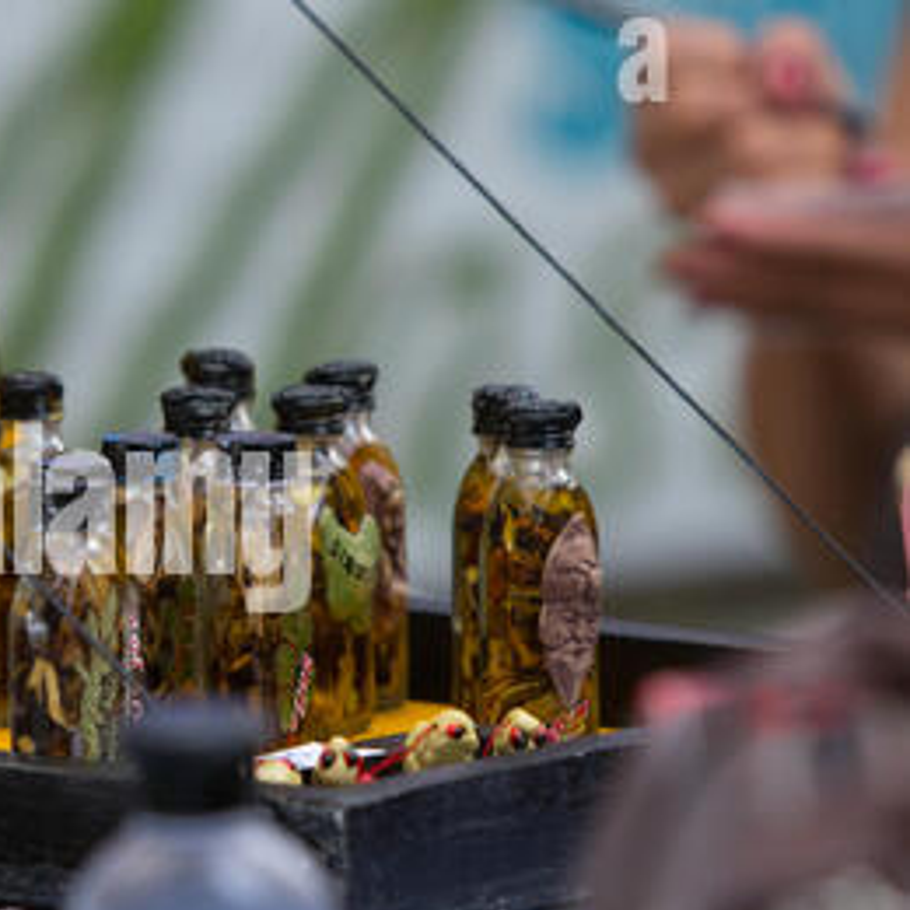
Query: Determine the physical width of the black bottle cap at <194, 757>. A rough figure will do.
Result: Approximately 0.03 m.
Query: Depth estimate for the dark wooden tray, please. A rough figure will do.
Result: Approximately 1.13 m.
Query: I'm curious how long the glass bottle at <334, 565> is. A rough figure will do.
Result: Approximately 0.12 m.
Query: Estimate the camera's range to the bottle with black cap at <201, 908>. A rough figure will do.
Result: Approximately 0.83 m.
